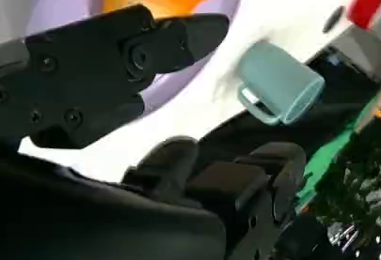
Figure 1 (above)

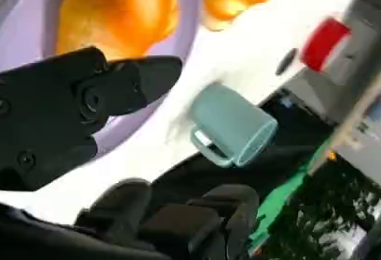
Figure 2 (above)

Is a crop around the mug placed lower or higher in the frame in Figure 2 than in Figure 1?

Lower.

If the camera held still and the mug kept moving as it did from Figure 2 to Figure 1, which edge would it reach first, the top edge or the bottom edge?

The top edge.

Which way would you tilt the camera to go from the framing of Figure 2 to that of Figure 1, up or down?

Down.

